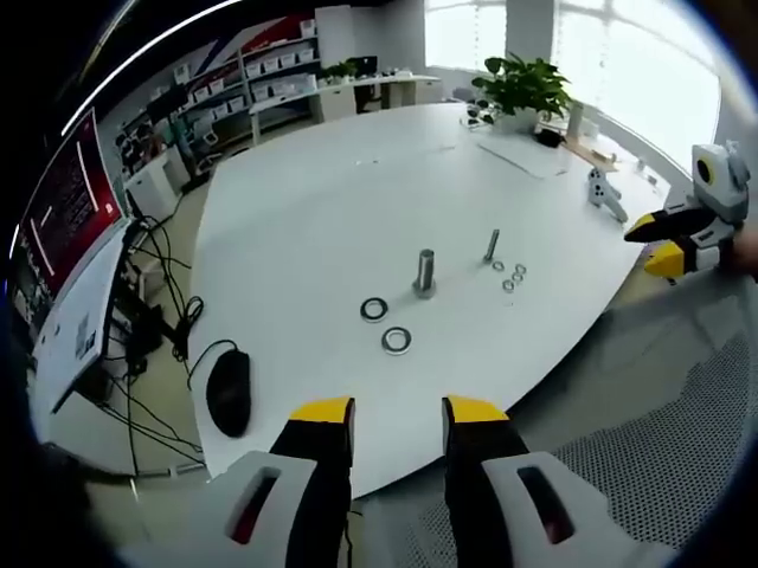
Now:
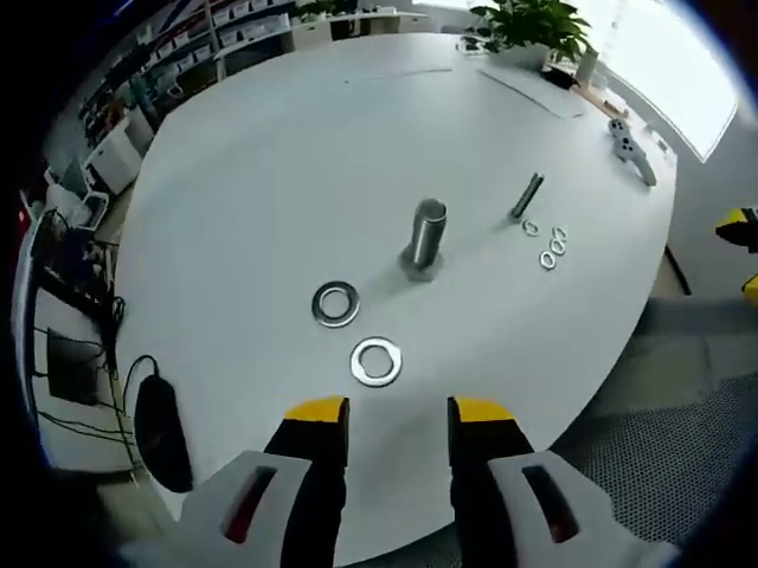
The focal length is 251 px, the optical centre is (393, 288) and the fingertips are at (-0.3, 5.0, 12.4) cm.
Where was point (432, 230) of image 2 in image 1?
[428, 267]
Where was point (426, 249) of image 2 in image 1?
[426, 279]
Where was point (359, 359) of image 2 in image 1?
[387, 339]
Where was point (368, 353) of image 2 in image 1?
[393, 336]
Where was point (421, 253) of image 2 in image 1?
[423, 282]
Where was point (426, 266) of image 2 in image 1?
[427, 289]
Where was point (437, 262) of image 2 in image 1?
[433, 286]
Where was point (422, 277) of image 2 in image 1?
[424, 295]
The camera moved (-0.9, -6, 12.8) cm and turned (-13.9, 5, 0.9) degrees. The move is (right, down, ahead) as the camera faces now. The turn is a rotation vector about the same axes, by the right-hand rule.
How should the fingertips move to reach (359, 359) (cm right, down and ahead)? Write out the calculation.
Match in image 1: (387, 339)
Lens distortion: small
Corrected for the turn = (387, 339) rotated by (13.9, -5, -0.9) degrees = (366, 278)
Shift in y = 278 − 359 = -81 px
Pixels from centre = 278 − 288 = -10 px
Depth = (focal length × move down − pixels from centre × move ahead) ÷ shift = (251 × (-6) − (-10) × 12.8) ÷ (-81) = (-1506 − (-128)) ÷ (-81) = -1378 ÷ (-81) = 17.0 cm
Right of the camera ≈ -2.4 cm
Down from the camera ≈ 5.0 cm
From the fingertips = (right, down, depth) − fingertips = (-2.4, 5.0, 17.0) − (-0.3, 5.0, 12.4) = (-2.1, 0.0, 4.6) cm
Between the fingers? no
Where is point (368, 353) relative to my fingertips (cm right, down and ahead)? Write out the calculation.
Match in image 1: (393, 336)
Lens distortion: small
Corrected for the turn = (393, 336) rotated by (13.9, -5, -0.9) degrees = (371, 275)
Shift in y = 275 − 353 = -78 px
Pixels from centre = 275 − 288 = -13 px
Depth = (focal length × move down − pixels from centre × move ahead) ÷ shift = (251 × (-6) − (-13) × 12.8) ÷ (-78) = (-1506 − (-166.4)) ÷ (-78) = -1339.6 ÷ (-78) = 17.2 cm
Right of the camera ≈ -1.8 cm
Down from the camera ≈ 4.6 cm
From the fingertips = (right, down, depth) − fingertips = (-1.8, 4.6, 17.2) − (-0.3, 5.0, 12.4) = (-1.5, -0.4, 4.8) cm
Between the fingers? no
